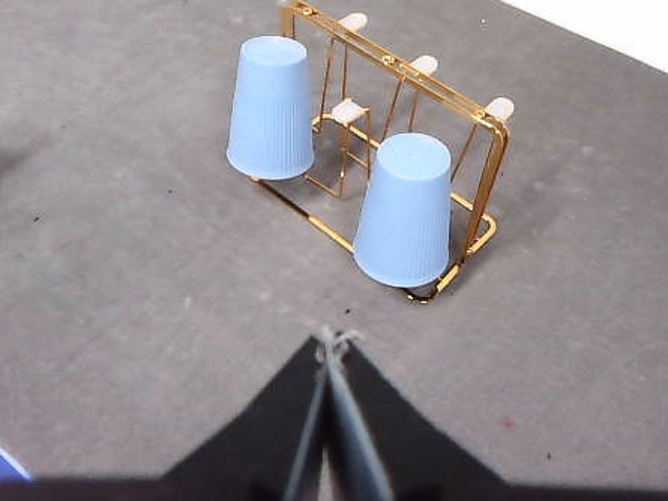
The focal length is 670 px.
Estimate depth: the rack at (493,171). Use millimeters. 529
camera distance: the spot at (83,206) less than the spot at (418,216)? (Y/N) N
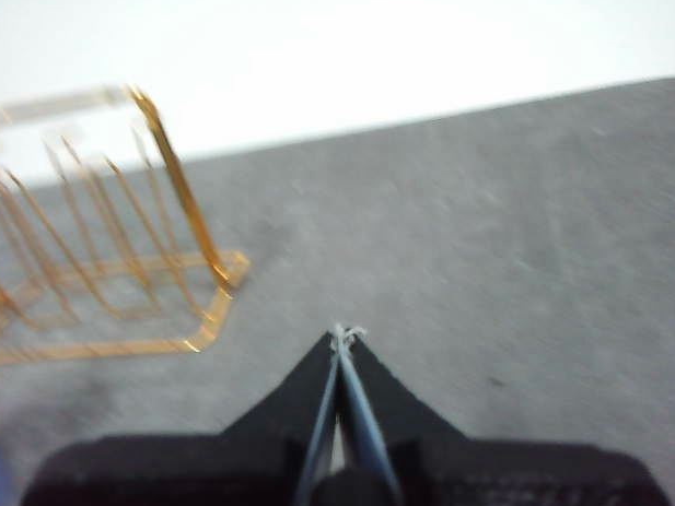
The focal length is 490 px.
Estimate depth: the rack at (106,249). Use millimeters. 564
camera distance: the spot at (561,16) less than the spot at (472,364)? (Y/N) N
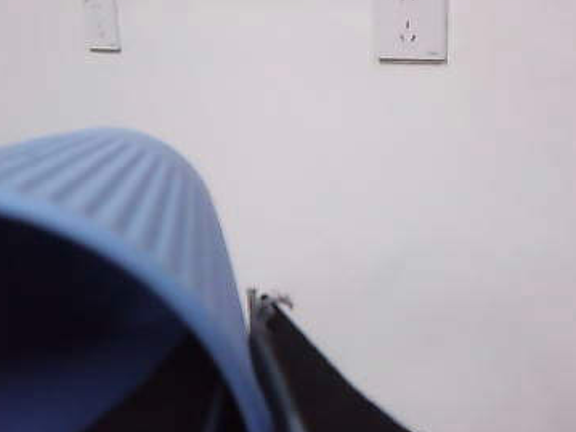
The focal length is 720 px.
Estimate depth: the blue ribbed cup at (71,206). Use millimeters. 94
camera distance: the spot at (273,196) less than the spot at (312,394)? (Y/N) N
